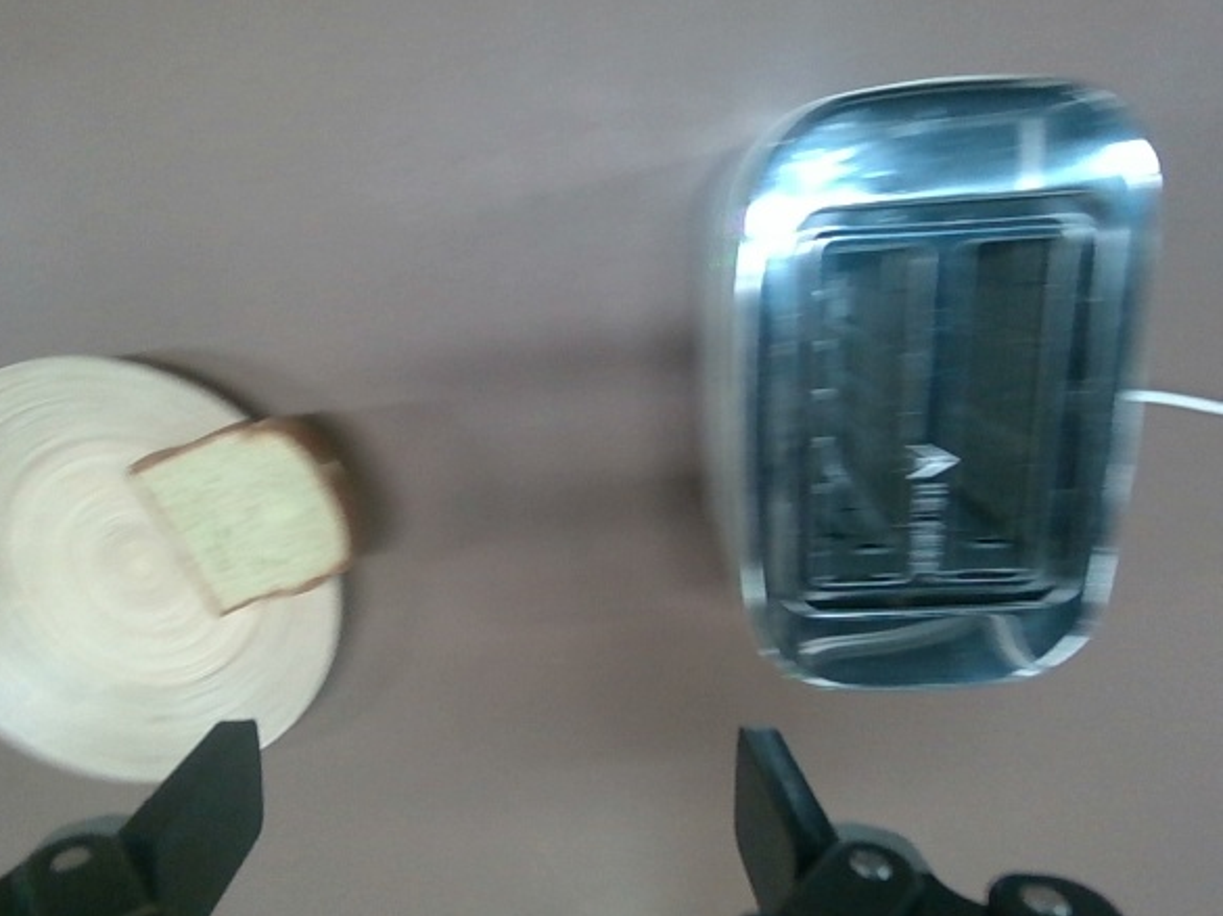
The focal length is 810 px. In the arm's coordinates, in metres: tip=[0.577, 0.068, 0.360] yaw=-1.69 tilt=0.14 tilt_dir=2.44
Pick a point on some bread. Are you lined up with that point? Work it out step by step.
Bread: at (249, 498)
Going straight down, the gripper lands at: (582, 410)
Error right in the picture: about -0.202 m
Error up in the picture: about -0.045 m
Picture right, in the arm's axes = (cos(yaw), sin(yaw)) = (cos(-1.69), sin(-1.69)) = (-0.119, -0.993)
Picture up, in the arm's axes = (-sin(yaw), cos(yaw)) = (0.993, -0.119)
Move = error right * picture right + error up * picture up = -0.202 * (-0.119, -0.993) + (-0.045) * (0.993, -0.119) = (-0.021, 0.206) m
New position = tip + move = (0.577, 0.068) + (-0.021, 0.206) = (0.556, 0.274) m
Distance to move = sqrt((-0.021)^2 + 0.206^2) = 0.207 m
Lined up (within 0.02 m)? 0.207 >= 0.02, so no
